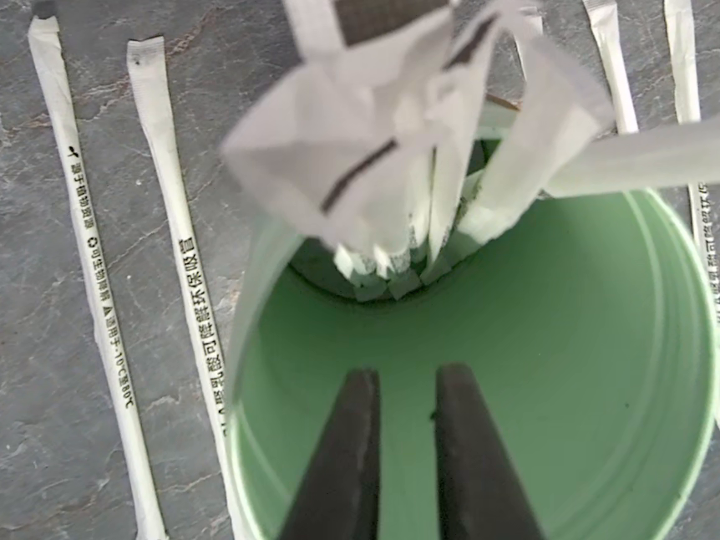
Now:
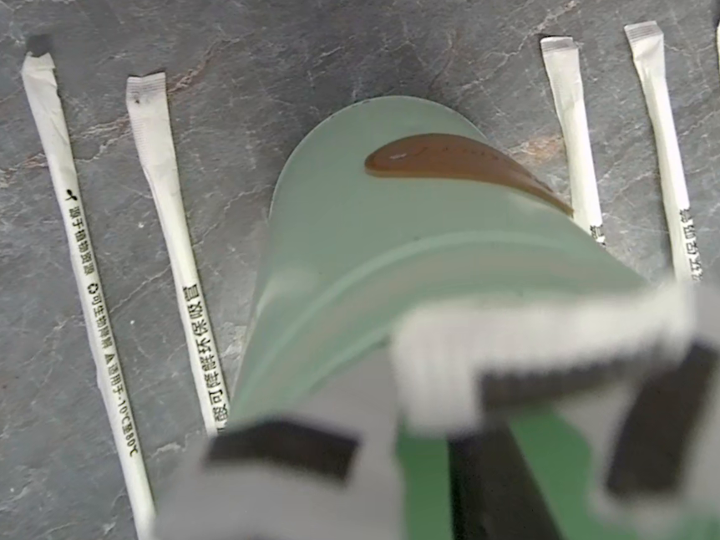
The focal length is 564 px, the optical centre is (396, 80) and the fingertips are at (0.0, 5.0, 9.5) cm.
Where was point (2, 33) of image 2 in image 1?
out of view
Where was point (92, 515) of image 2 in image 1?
[87, 471]
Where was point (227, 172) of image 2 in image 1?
[221, 132]
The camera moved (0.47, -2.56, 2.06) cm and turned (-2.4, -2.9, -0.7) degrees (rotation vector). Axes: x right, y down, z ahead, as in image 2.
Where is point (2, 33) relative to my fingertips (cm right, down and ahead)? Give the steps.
Same point in image 1: out of view, so can't triangulate
Estimated depth ~ 21.4 cm
Right of the camera = (x - centre x) * depth / focal length = (2 - 396) * 21.4 / 564 = -14.9 cm
Down from the camera = (y - centre y) * depth / focal length = (33 - 80) * 21.4 / 564 = -1.8 cm
From the fingertips = (right, down, depth) - fingertips = (-14.9, -1.8, 21.4) - (0.0, 5.0, 9.5) = (-14.9, -6.8, 11.9) cm
Between the fingers? no
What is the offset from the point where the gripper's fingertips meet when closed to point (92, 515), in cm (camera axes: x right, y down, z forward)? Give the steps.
Same point in image 1: (87, 471)
Lens distortion: small
Corrected for the turn = (87, 471) rotated by (2.4, 2.9, 0.7) degrees = (126, 424)
Parallax in y = 424 - 515 = -91 px
Pixels from centre = 424 - 80 = 344 px
Depth = (focal length * move down - pixels from centre * move ahead) / parallax = (564 * (-2.56) - 344 * 2.06) / (-91) = (-1443.84 - 708.64) / (-91) = -2152.48 / (-91) = 23.7 cm
Right of the camera ~ -12.9 cm
Down from the camera ~ 17.2 cm
From the fingertips = (right, down, depth) - fingertips = (-12.9, 17.2, 23.7) - (0.0, 5.0, 9.5) = (-12.9, 12.2, 14.2) cm
Between the fingers? no
